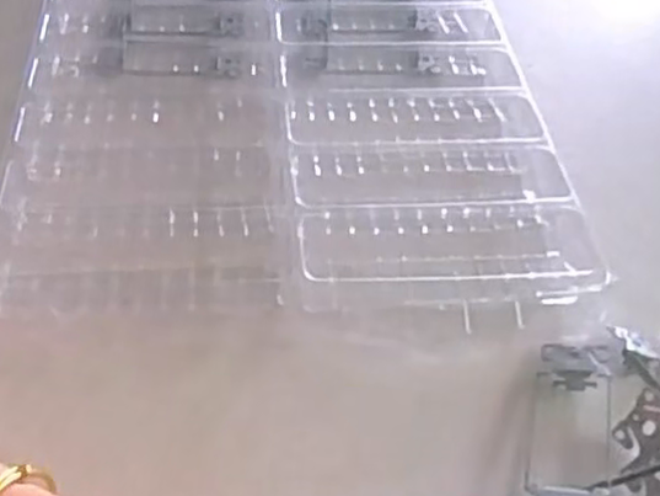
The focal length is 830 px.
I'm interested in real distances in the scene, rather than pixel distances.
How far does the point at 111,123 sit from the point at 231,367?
8.14 inches

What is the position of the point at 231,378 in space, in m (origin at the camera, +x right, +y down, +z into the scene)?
(-0.051, 0.065, 0.431)

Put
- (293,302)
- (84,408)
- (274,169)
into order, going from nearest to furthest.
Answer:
(84,408)
(293,302)
(274,169)

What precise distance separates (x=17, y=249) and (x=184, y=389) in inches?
5.41

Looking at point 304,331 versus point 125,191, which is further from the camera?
point 125,191

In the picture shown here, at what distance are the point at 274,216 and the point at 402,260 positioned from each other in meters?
0.079

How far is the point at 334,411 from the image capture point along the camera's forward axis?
0.423 m

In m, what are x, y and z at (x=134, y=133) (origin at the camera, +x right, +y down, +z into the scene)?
(-0.132, -0.077, 0.544)

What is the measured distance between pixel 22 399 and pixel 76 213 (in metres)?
0.117

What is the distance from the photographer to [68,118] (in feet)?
1.801

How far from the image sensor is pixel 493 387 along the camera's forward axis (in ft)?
1.445

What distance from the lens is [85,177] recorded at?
50.7 cm

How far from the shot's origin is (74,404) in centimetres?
41.8

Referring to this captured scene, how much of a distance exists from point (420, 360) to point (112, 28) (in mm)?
342

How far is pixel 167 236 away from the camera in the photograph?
482 millimetres

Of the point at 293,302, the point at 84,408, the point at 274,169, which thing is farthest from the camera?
the point at 274,169

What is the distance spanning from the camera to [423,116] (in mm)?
576

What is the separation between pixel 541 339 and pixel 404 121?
0.186m

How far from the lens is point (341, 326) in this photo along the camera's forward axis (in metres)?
0.456

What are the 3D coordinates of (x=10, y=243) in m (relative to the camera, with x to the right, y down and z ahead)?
(-0.186, -0.003, 0.475)

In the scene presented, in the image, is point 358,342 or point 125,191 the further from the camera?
point 125,191

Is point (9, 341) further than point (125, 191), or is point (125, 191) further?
point (125, 191)

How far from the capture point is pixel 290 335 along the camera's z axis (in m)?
0.452
